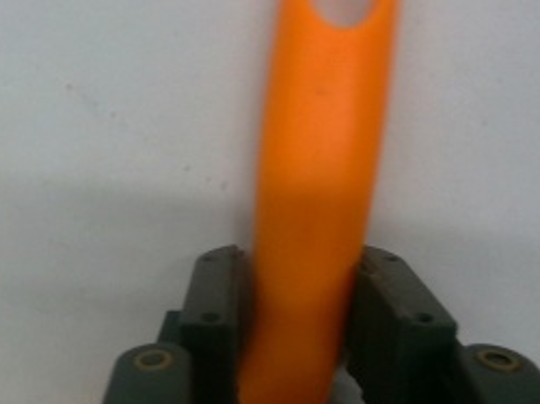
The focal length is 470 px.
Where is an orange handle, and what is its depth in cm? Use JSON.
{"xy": [329, 68], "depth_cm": 8.0}
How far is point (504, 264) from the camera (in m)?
0.108
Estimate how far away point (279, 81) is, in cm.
8.2
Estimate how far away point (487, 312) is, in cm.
10.9
